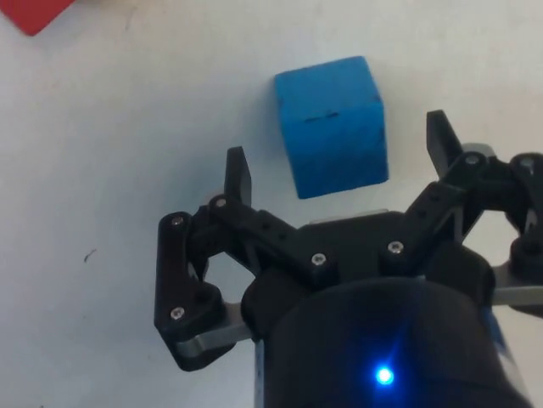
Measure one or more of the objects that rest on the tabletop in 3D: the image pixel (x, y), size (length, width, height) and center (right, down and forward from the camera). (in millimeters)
blue cube: [332, 116], [48, 48, 52], [31, -42, 274] mm

